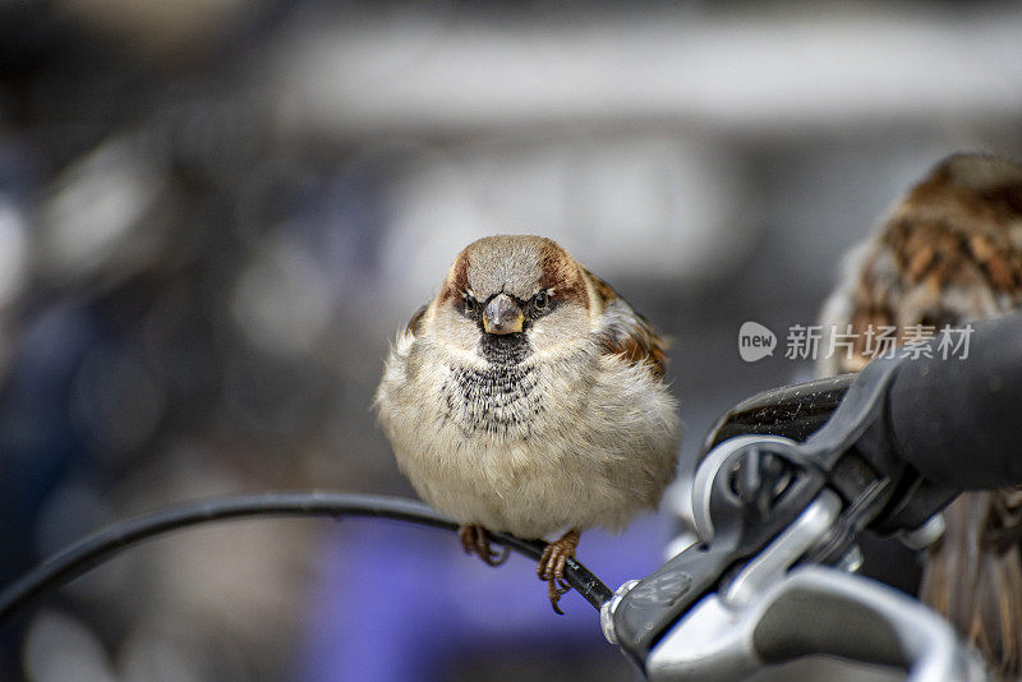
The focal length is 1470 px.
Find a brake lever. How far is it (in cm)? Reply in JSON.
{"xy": [788, 498], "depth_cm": 31.1}
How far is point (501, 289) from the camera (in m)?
0.395
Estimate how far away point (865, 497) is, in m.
0.321
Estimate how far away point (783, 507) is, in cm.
31.0
